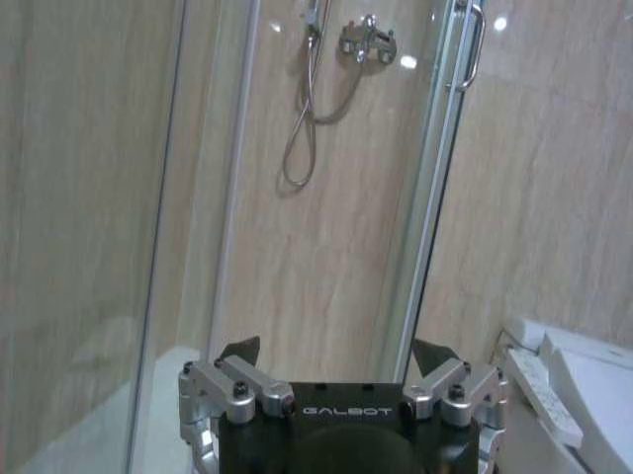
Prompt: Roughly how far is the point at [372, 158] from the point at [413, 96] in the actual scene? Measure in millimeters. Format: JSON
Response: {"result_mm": 225}

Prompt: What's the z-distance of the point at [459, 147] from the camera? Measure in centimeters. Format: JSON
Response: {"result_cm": 116.4}

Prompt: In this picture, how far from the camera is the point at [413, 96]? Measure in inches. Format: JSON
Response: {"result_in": 46.4}

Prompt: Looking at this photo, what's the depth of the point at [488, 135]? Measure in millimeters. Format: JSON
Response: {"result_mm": 1175}

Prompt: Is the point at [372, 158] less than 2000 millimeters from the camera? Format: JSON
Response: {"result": true}

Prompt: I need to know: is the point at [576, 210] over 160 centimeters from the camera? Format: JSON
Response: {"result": false}

